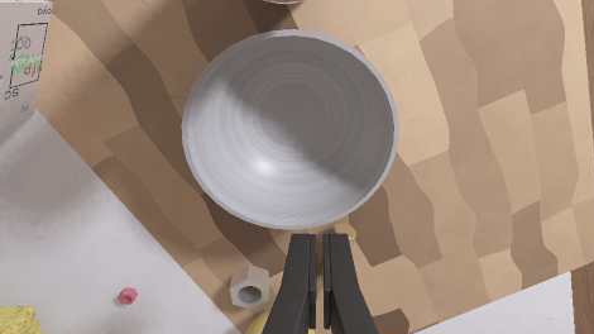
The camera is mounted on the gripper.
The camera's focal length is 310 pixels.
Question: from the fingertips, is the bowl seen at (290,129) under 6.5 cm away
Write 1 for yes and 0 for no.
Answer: 0

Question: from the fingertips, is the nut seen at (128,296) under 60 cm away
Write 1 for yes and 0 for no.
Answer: 1

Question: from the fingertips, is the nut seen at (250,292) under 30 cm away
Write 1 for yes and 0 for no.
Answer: 1

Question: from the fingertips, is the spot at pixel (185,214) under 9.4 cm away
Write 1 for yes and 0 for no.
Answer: 0

